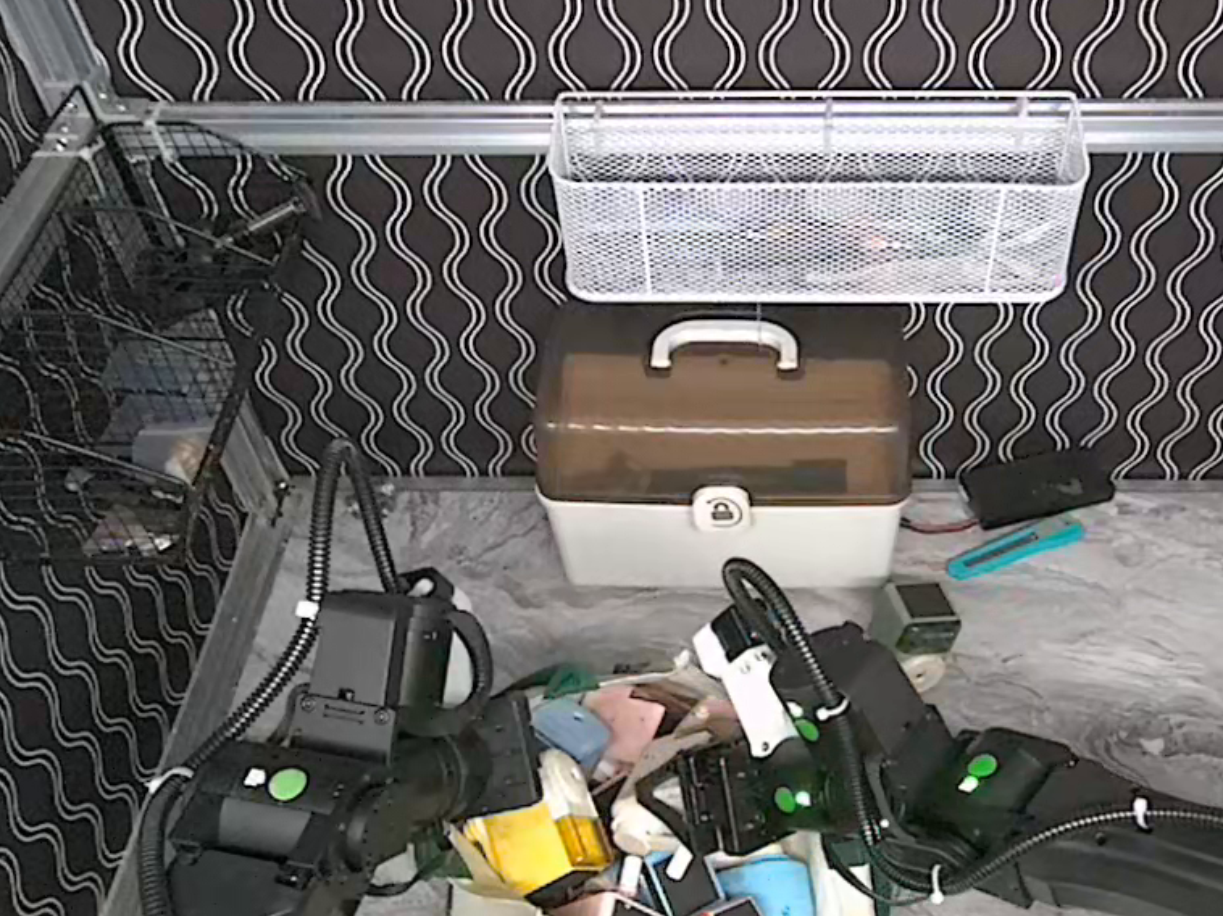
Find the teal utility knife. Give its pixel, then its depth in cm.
(1031, 544), 116.6 cm
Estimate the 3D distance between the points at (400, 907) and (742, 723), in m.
0.386
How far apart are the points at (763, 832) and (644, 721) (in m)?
0.211
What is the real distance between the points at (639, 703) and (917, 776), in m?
0.340
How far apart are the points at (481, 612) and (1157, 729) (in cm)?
62.1
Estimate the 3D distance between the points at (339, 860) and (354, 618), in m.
0.118
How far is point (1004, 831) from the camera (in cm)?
57.9
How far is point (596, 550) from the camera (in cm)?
109.7
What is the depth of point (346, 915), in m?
0.527
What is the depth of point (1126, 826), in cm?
55.2
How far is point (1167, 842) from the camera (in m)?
0.544
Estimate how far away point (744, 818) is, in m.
0.715
